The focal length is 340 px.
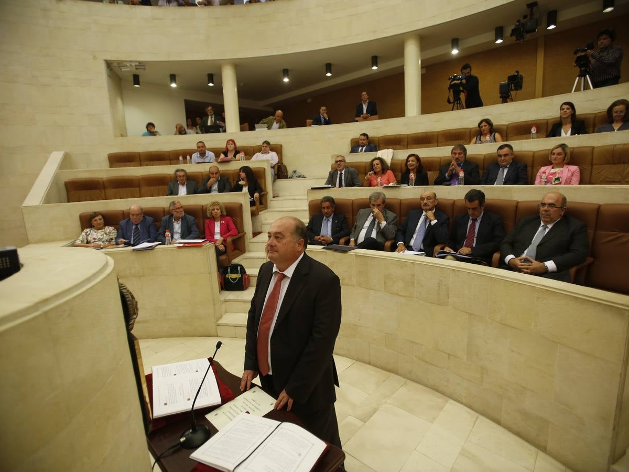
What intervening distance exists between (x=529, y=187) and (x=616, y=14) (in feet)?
23.7

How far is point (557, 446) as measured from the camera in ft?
6.12

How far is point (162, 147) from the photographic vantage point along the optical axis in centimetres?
816

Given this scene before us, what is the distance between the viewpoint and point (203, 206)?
15.2ft

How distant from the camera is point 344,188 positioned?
14.3 feet

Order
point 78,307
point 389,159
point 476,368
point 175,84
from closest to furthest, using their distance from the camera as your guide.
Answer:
point 78,307
point 476,368
point 389,159
point 175,84

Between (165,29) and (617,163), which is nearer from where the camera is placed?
(617,163)

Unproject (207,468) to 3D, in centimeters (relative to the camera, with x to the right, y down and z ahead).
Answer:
(-31, 67, 99)

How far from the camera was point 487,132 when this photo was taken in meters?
5.16

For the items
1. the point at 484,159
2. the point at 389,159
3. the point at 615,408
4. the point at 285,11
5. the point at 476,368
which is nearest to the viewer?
the point at 615,408

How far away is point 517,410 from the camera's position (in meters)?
2.05

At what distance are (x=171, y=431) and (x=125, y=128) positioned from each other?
9734 millimetres

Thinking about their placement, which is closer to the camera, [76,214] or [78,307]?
[78,307]

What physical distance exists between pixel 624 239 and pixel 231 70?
8953mm

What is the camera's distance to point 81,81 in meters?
7.93

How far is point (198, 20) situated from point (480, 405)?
384 inches

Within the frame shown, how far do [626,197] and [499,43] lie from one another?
7.28 m

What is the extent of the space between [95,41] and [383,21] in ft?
21.8

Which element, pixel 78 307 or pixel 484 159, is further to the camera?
pixel 484 159

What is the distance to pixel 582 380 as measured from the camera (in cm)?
173

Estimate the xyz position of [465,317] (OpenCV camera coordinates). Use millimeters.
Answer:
(1026, 553, 2283)

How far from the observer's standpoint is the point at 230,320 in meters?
3.69

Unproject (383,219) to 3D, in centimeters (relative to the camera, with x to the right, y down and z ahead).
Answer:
(75, -18, 364)
